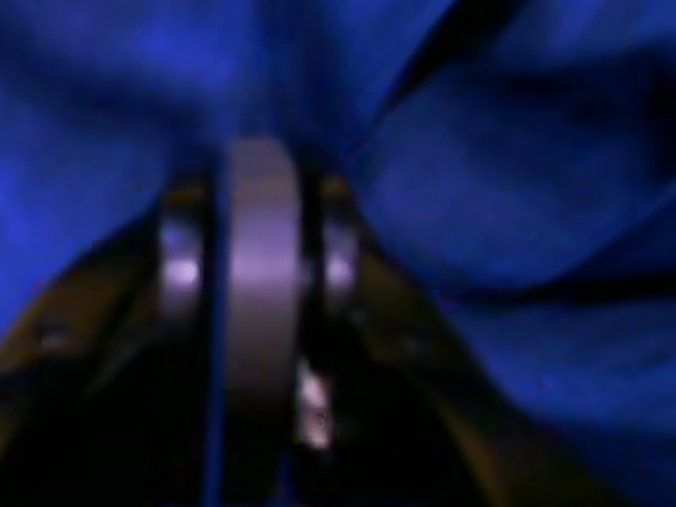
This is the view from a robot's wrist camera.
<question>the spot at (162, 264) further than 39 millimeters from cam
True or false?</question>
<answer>True</answer>
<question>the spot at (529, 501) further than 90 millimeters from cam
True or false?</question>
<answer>False</answer>
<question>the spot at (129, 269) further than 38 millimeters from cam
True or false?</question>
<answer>True</answer>
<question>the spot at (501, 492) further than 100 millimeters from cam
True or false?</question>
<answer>False</answer>
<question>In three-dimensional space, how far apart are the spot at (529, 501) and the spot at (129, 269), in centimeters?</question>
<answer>Roughly 4.8 centimeters in a straight line.</answer>
